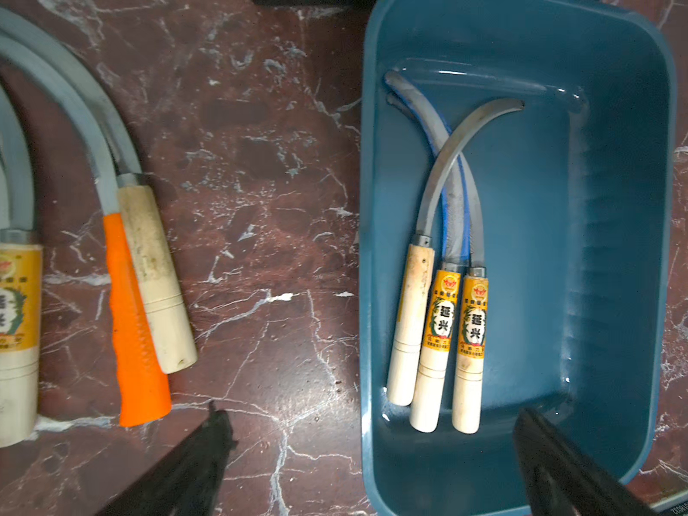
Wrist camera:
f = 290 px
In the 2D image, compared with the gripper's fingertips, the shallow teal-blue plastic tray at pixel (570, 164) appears higher.
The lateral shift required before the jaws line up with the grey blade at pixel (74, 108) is 21 cm to the left.
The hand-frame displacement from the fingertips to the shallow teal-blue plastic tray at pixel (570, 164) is 20 cm to the right, 4 cm up and 24 cm forward.
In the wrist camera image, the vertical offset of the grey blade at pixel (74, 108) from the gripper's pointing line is 8 cm up.
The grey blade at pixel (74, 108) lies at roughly 20 cm from the camera.
